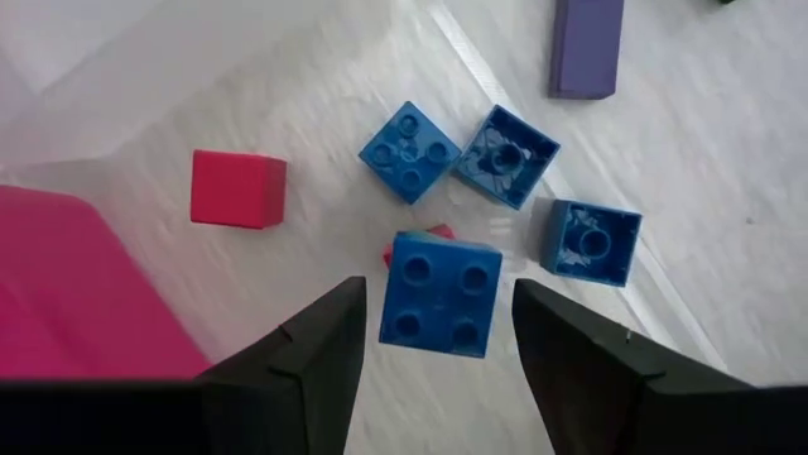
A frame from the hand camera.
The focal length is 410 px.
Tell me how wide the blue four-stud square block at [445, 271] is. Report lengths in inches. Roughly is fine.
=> 1 in
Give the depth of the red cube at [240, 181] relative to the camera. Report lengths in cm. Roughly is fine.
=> 17 cm
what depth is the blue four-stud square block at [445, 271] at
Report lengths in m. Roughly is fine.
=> 0.11 m
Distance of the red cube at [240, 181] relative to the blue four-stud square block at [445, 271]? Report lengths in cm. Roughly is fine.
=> 10 cm
